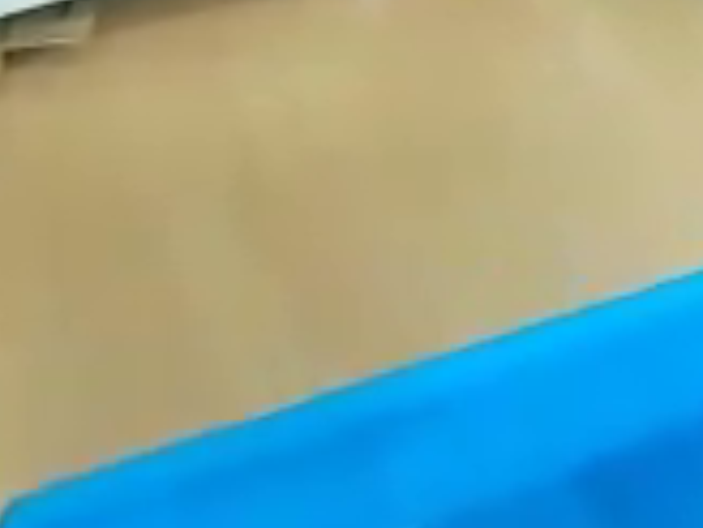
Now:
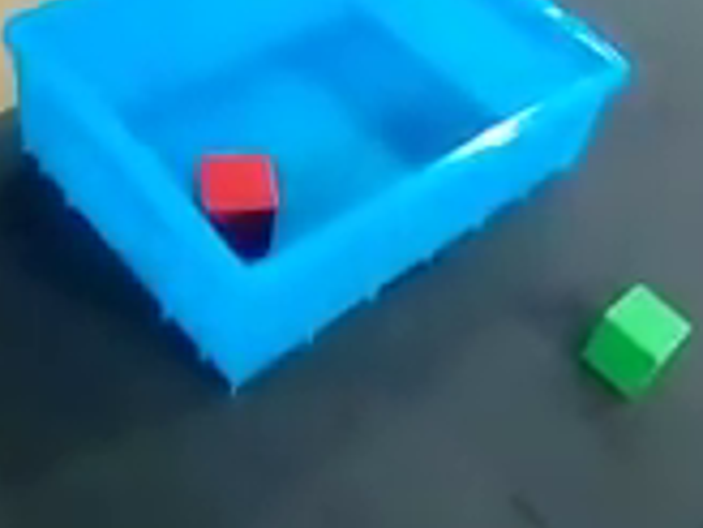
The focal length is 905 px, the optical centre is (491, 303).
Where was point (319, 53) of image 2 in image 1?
[660, 495]
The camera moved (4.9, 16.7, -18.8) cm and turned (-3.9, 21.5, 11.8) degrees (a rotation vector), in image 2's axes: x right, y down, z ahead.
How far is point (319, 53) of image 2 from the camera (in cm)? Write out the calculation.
Match in image 1: (660, 495)
Lens distortion: too large to triangulate
Depth by eye: about 45.1 cm
